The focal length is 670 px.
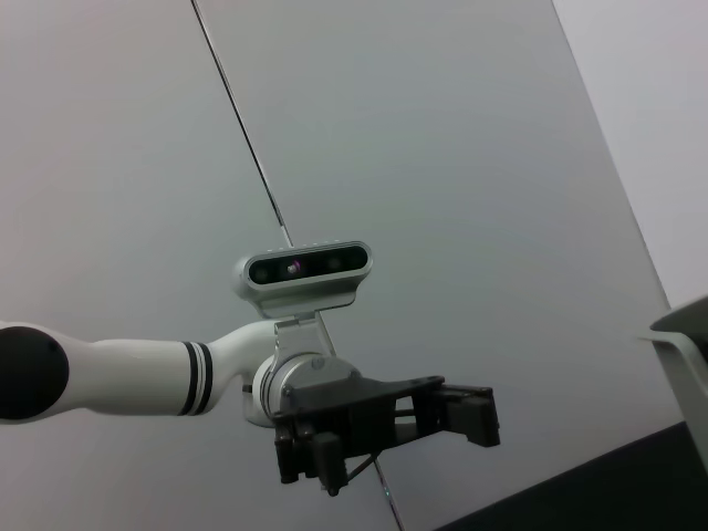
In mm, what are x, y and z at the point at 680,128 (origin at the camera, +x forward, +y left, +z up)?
(700, -330, 143)

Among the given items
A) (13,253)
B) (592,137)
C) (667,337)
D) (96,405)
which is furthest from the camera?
(592,137)

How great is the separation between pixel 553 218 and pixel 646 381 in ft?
0.730

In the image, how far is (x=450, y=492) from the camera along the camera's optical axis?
0.752 metres

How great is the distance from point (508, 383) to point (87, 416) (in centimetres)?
45.9

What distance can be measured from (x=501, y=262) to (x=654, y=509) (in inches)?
12.07

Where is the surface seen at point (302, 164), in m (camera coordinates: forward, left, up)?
(0.756, 0.067, 0.116)

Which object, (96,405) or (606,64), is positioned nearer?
(96,405)

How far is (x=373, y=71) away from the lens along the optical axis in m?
0.779

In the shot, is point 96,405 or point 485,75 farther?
point 485,75

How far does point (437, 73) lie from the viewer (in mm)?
794

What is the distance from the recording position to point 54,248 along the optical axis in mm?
703

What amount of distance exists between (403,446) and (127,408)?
366 mm

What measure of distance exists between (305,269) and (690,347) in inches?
9.89

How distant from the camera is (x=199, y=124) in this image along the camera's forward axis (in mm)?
739

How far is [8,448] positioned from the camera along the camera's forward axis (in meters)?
0.681

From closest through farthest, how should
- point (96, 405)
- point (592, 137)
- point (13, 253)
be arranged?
point (96, 405), point (13, 253), point (592, 137)

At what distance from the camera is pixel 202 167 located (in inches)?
28.96

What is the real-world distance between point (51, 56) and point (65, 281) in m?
0.239

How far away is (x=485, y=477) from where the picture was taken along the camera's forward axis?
2.496 feet

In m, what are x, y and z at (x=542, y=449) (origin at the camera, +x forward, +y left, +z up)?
(0.775, -0.208, -0.210)

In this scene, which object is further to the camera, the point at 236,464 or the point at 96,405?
the point at 236,464

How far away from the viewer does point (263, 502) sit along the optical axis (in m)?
0.718
